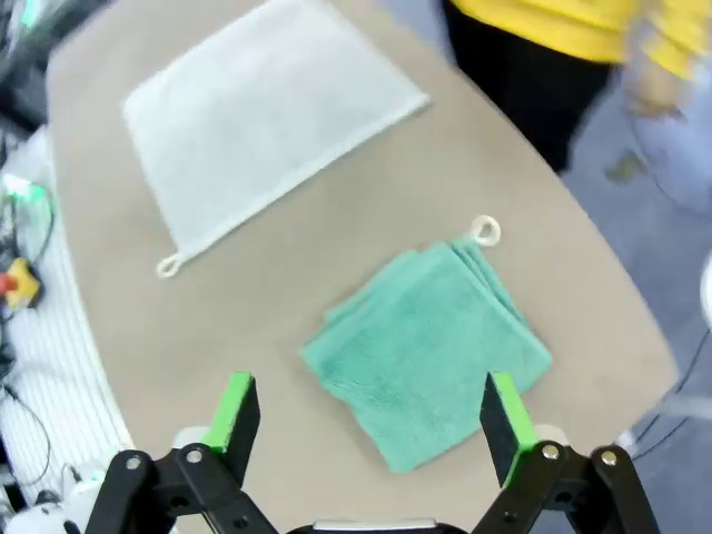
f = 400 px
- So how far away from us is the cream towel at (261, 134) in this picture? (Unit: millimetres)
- The cream towel at (261, 134) has a depth from the camera of 486 millimetres.
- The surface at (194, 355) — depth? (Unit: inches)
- From where the picture was taken, the surface at (194, 355) is about 17 inches away.
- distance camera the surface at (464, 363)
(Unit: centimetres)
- Along the camera's viewing axis, the surface at (464, 363) is 37 centimetres out.
